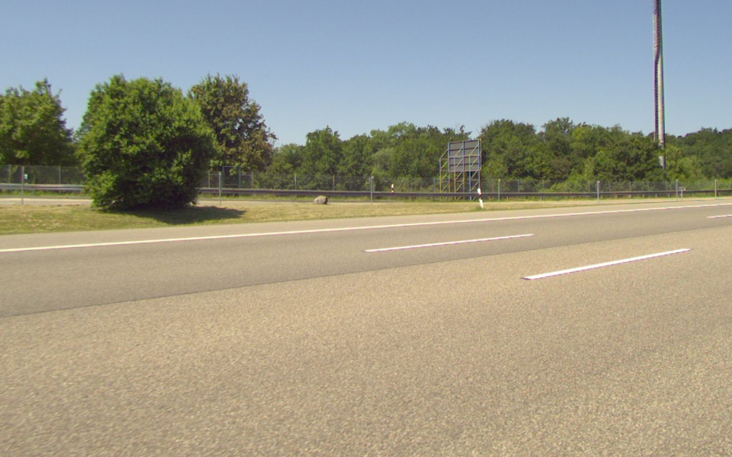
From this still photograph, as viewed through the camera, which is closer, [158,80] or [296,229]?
[296,229]

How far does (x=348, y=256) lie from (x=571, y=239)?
614cm

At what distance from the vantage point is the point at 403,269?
9.47 m

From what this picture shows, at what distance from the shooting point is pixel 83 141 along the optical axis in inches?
914

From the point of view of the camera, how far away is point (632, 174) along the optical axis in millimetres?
62393

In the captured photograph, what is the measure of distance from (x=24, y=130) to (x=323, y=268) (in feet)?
122

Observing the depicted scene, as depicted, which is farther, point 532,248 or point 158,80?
point 158,80

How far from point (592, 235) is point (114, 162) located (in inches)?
677

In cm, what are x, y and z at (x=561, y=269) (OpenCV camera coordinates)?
(314, 62, 964)

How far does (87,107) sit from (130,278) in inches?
693

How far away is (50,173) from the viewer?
40.7 metres

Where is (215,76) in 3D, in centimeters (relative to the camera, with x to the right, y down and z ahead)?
(-1112, -1077, 4265)

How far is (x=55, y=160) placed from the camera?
41.3 m

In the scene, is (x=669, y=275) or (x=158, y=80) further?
(x=158, y=80)

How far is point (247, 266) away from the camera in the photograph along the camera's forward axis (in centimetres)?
955

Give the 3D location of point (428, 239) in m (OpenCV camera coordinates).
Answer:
(1.45, 0.23, 13.90)

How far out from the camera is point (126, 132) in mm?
22877

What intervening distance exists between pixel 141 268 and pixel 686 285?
314 inches

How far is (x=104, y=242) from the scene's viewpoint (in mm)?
12374

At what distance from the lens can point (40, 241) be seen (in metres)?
12.4

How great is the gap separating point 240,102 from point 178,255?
35.0 meters

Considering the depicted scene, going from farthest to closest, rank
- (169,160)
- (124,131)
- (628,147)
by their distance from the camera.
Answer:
(628,147), (169,160), (124,131)

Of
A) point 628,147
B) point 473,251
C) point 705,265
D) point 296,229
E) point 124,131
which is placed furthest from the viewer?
point 628,147
